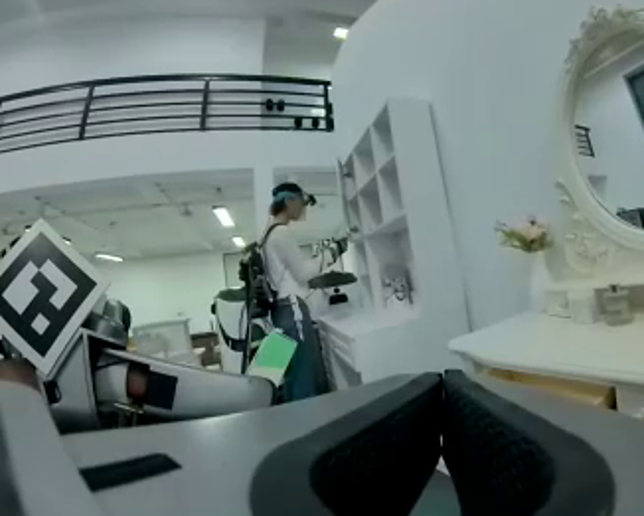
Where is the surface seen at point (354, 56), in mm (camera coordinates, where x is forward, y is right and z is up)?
(2554, 185, 1916)

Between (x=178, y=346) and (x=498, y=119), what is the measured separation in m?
2.672

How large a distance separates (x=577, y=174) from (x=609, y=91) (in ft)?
0.861

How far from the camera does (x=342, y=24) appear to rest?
3.863 m

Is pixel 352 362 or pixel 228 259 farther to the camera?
pixel 228 259

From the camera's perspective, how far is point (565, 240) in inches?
27.23

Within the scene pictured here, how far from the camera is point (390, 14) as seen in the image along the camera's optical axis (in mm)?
1789

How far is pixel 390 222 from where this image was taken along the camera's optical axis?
1.542 meters

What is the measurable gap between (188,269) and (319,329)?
13.485 feet

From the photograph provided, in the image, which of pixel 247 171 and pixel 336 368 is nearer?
pixel 336 368

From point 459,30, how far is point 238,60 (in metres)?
3.820

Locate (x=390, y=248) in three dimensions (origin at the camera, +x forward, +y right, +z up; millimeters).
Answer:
(1951, 438, 62)

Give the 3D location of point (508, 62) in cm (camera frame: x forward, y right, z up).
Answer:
(82.6, 64.3, 74.9)

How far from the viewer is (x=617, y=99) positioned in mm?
453

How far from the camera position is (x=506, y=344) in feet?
1.976

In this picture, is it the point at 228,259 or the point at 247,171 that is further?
the point at 228,259

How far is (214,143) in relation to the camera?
11.298ft

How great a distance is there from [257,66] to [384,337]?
4237mm

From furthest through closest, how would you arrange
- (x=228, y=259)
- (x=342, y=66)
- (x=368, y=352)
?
(x=228, y=259) > (x=342, y=66) > (x=368, y=352)

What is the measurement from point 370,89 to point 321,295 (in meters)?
1.733

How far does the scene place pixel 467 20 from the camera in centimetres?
101.1

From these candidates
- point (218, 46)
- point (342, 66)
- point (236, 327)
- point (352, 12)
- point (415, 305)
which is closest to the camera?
point (415, 305)

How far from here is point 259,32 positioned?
405.6cm
